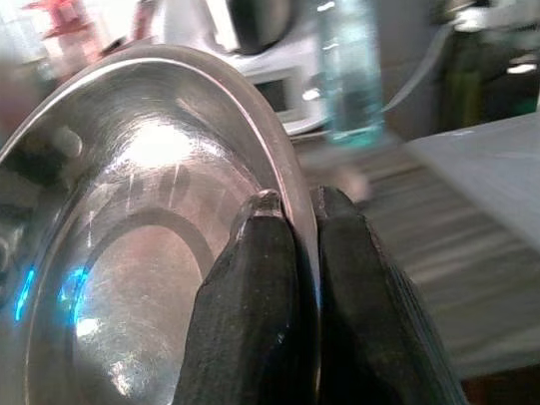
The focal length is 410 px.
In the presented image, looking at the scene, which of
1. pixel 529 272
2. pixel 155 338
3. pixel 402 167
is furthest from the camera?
pixel 402 167

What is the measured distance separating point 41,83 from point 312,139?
1.863 ft

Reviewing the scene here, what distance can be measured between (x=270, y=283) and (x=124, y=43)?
2.584 feet

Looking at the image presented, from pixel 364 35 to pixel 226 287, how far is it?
18.16 inches

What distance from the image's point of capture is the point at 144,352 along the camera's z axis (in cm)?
13.9

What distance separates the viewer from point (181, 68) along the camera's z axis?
0.119 metres

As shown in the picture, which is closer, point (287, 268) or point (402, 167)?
point (287, 268)

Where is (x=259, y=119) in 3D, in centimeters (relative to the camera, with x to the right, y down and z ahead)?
(-0.3, -1.9, 9.3)

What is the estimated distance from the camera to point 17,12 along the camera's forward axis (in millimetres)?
755

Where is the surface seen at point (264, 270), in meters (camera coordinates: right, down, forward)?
(-0.001, 0.011, 0.064)

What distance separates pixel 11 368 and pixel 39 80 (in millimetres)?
769

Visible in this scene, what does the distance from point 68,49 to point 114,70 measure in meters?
0.593

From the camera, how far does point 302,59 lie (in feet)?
1.894

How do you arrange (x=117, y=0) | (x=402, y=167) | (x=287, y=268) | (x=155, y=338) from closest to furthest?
(x=287, y=268)
(x=155, y=338)
(x=402, y=167)
(x=117, y=0)

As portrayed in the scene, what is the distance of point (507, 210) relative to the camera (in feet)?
1.101

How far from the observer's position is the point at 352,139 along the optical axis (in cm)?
51.9

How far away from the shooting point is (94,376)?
0.498 feet

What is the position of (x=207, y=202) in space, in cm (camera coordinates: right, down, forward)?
(-2.2, 0.0, 14.2)

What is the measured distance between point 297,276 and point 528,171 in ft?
1.321

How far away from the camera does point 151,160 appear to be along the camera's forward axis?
0.527 ft

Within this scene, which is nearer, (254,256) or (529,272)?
(254,256)

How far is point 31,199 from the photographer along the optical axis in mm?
168

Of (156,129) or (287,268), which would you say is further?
(156,129)
